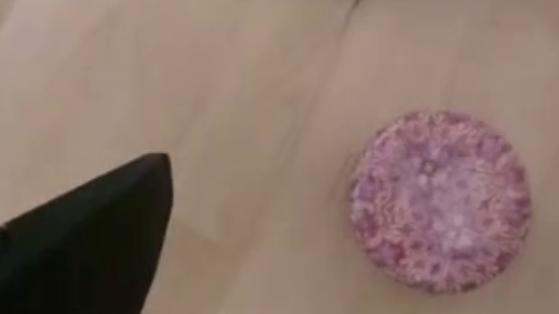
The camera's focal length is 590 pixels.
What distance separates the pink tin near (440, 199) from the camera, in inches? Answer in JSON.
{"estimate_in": 7.8}
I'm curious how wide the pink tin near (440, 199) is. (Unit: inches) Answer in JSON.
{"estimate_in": 2.4}
